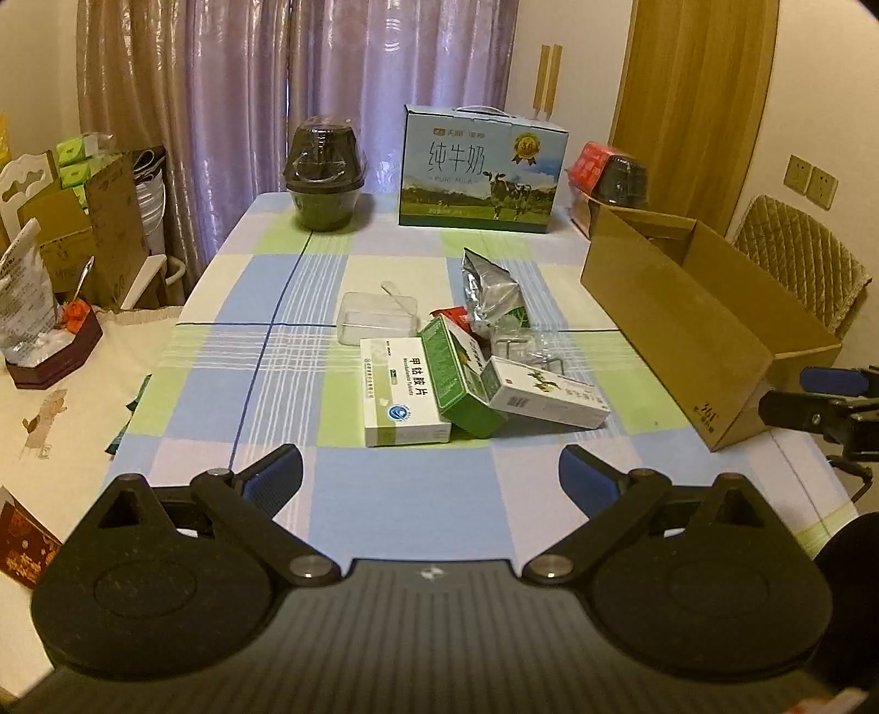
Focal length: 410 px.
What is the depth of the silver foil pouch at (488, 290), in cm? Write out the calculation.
Real span ≈ 6.7 cm
Endpoints: (464, 297), (518, 283)
Span in pixels = √((518 - 464)² + (297 - 283)²) = 56 px
Depth = focal length · real span / span in pixels = 410 · 6.7 / 56 = 49.1 cm
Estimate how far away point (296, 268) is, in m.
0.548
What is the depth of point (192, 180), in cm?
134.8
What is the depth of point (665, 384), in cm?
42.8
